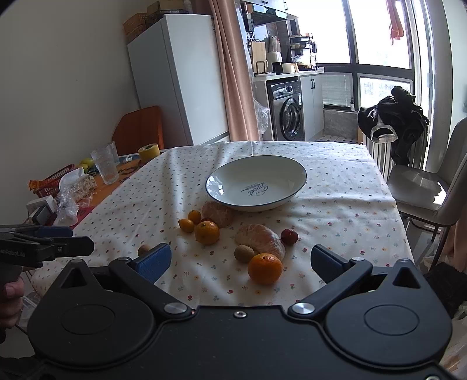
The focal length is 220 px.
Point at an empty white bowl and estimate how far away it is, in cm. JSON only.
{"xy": [256, 183], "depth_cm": 48.8}
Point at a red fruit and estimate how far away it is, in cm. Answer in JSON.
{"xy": [289, 236], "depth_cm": 31.5}
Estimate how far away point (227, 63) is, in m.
1.283
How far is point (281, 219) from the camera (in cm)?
37.6
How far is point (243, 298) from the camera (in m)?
0.257
